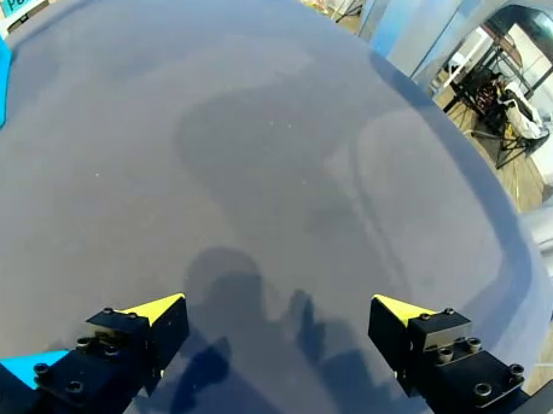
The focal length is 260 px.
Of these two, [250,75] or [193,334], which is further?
[250,75]

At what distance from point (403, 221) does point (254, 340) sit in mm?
211

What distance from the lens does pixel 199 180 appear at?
0.257 metres

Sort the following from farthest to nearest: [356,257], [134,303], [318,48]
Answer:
[318,48]
[356,257]
[134,303]

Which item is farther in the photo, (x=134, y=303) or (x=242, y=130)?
(x=242, y=130)

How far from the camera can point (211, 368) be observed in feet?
0.642

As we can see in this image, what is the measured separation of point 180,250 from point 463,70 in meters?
2.617

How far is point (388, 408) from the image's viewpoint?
0.196 metres

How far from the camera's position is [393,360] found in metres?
0.078

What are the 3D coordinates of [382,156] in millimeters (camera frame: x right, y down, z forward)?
(135, -65, 303)

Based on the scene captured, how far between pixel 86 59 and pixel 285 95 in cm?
36.8

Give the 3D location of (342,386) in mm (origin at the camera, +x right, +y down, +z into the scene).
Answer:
(65, 181, 204)

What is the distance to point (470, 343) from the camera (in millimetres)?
54

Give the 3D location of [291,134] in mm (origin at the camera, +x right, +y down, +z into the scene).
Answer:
(18, -85, 293)

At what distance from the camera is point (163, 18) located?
13.97 inches

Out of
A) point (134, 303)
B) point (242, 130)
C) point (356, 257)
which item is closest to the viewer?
point (134, 303)

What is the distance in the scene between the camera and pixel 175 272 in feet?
0.729

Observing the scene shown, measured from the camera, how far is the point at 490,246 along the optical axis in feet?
0.940

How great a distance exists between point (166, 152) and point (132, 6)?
1.481 ft

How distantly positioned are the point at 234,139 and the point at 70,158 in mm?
217

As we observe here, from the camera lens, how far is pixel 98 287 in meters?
0.202

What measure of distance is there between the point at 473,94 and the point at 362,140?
2.253 meters
